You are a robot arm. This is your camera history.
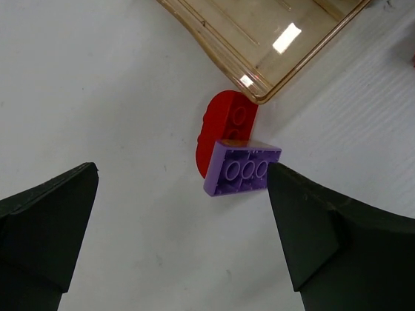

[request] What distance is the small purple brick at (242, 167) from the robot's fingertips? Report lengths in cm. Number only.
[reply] 5.0
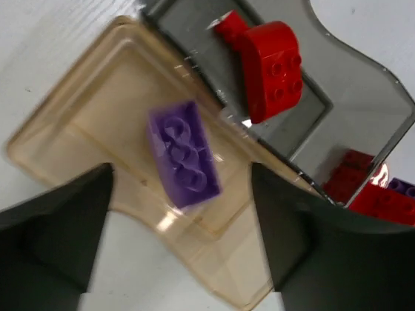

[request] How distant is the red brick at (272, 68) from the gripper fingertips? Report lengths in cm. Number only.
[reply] 8.4
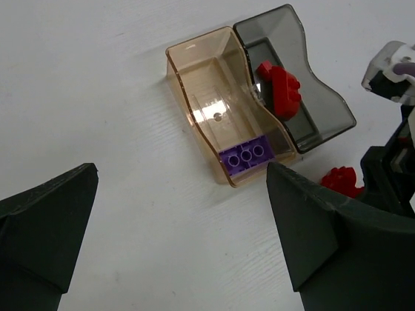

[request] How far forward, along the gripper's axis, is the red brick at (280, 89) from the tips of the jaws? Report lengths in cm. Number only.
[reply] 18.2
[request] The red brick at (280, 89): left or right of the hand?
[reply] right
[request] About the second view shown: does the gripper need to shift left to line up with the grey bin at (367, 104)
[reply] No.
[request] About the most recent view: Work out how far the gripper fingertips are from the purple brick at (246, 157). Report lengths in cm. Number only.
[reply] 20.0
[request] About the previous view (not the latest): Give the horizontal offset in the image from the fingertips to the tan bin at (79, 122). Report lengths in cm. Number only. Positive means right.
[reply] -6.6
